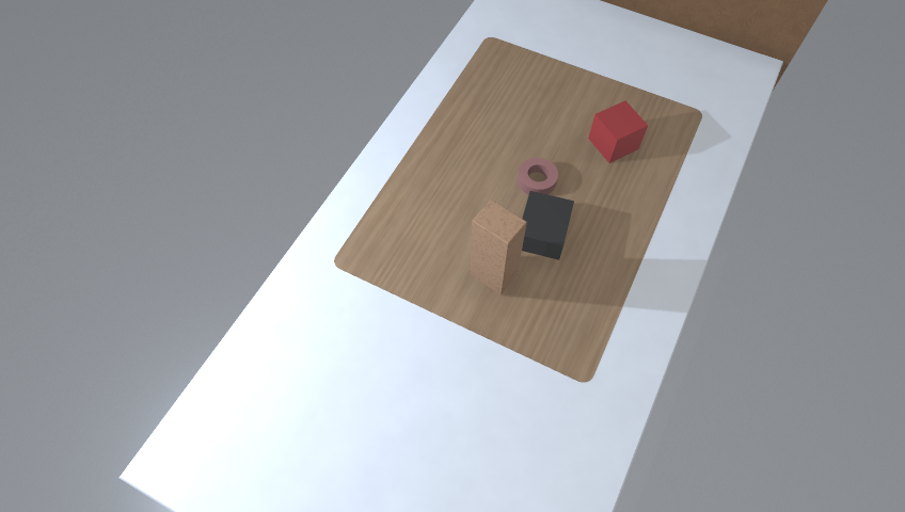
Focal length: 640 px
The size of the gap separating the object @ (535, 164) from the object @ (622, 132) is 0.086 metres.
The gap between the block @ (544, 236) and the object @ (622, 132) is 0.120 metres.
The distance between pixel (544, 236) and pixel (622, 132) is 0.213 metres.
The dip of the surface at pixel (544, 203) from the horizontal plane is 0°.
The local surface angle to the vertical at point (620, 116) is 90°.
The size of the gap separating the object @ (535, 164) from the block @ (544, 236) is 0.020 metres.
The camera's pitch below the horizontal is 61°.
